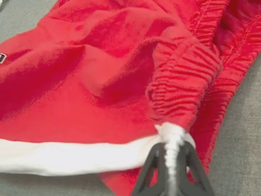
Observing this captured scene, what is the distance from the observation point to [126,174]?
139 mm

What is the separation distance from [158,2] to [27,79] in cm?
10.2

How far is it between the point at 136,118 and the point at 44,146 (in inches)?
2.19

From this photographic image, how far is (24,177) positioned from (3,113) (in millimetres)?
45

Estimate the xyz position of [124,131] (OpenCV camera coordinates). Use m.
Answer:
(-0.003, 0.019, 0.154)

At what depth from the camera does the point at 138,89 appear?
0.528ft

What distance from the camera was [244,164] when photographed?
0.12m

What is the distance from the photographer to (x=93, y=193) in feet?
0.51

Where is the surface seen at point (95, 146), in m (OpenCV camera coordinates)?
(-0.019, 0.026, 0.151)

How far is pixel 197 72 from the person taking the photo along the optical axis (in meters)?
0.11

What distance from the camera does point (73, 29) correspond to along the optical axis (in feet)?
0.77

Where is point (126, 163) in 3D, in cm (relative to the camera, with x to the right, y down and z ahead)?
(-0.2, 3.3, 13.5)

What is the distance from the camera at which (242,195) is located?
0.12 metres

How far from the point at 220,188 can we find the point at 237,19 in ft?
0.33

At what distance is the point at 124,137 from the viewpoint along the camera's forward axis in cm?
15.1

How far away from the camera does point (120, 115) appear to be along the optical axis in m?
0.16

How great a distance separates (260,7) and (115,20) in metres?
0.09

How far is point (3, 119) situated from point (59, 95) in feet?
0.13
